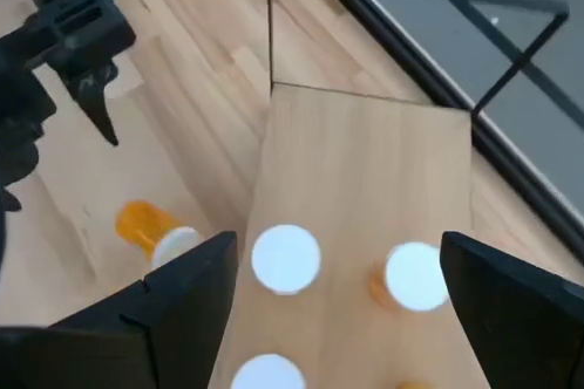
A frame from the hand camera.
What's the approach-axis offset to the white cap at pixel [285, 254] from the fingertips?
Around 11.3 centimeters forward.
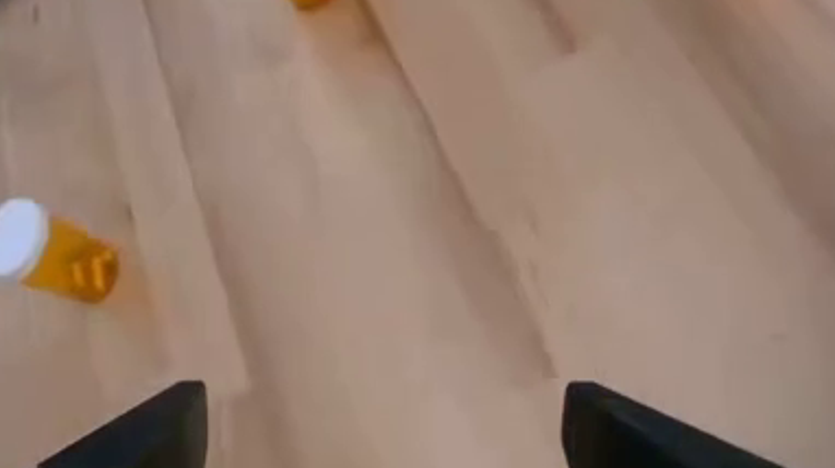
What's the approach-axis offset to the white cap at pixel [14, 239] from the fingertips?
Around 26.5 centimeters forward.
